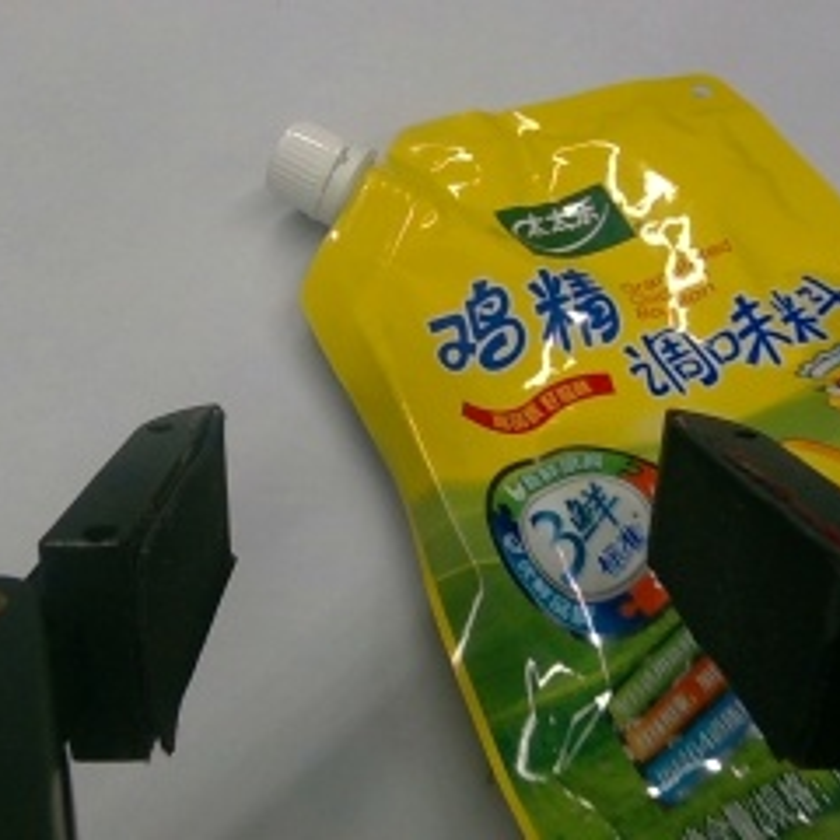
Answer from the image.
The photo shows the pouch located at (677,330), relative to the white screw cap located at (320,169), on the right.
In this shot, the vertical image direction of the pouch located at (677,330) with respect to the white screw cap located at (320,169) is down.
